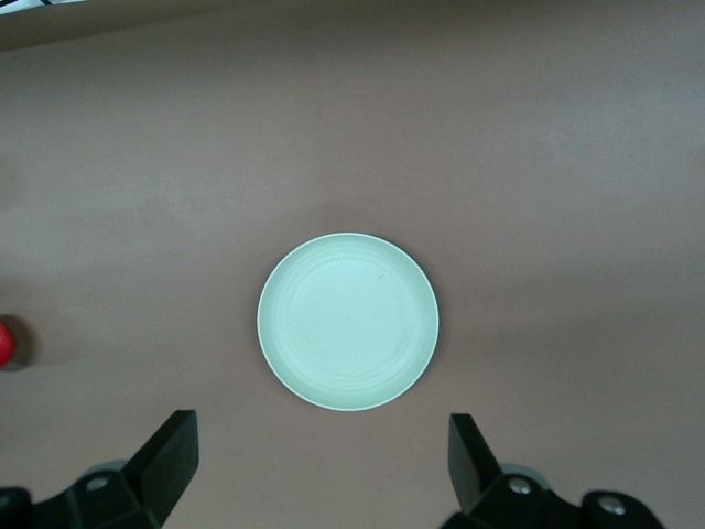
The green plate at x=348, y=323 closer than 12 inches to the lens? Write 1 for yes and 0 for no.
0
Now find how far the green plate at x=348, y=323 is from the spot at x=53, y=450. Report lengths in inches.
They're about 18.0 inches apart.
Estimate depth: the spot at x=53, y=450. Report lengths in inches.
Maybe 23.5 inches.
